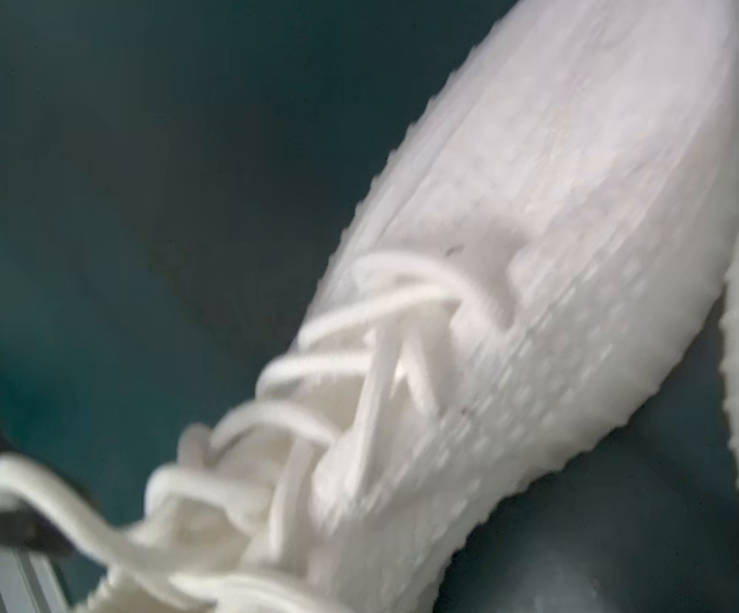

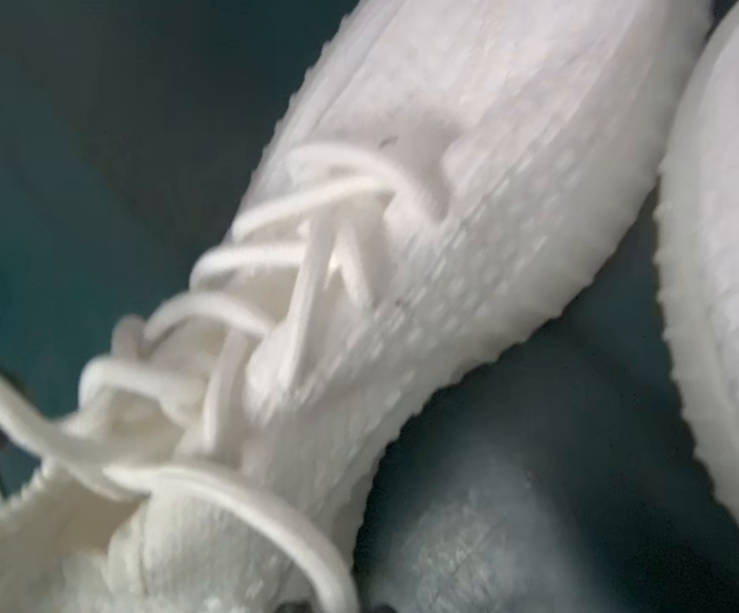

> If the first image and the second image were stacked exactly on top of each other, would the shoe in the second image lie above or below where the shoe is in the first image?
above
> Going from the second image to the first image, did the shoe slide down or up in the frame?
down
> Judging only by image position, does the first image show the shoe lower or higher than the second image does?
lower
